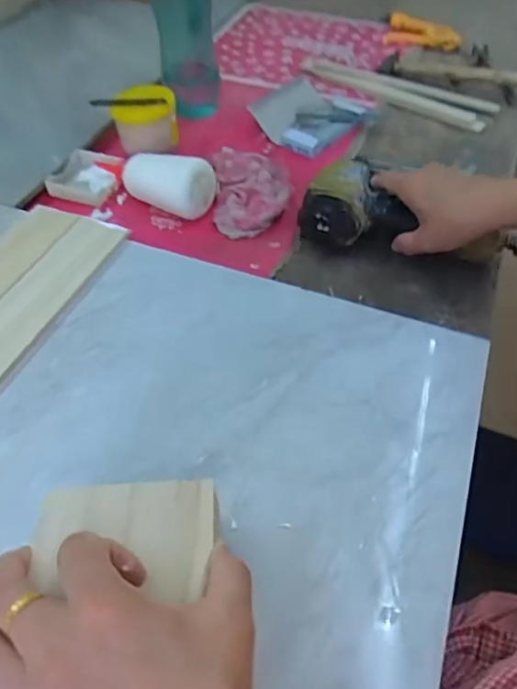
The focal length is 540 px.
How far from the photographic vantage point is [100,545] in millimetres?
278

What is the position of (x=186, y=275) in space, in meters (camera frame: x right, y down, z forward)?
(-0.069, -0.067, 0.518)

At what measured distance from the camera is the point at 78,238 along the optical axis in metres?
0.54

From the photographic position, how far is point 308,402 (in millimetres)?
430

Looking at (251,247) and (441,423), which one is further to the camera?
(251,247)

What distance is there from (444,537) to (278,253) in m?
0.32

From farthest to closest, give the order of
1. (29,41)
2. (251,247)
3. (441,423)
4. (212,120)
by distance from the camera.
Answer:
(29,41), (212,120), (251,247), (441,423)

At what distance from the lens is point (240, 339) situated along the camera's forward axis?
476mm

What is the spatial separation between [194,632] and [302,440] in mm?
187

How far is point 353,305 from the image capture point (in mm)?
495

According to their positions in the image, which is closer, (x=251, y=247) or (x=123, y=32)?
(x=251, y=247)

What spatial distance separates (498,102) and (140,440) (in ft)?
2.20

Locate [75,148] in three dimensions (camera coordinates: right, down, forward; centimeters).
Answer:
(-22.6, -24.4, 65.8)

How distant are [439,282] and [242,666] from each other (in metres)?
0.39

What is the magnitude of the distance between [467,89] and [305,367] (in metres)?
0.55

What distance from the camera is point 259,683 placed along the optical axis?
31.8 cm

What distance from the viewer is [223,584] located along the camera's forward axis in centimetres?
27.1

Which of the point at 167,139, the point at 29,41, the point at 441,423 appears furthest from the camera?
the point at 29,41

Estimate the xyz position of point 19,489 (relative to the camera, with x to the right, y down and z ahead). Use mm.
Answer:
(-169, 102, 392)

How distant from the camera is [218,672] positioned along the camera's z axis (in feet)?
0.75

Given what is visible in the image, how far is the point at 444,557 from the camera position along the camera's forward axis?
0.36m

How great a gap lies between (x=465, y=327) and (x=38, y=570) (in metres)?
0.39

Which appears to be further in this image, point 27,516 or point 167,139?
point 167,139
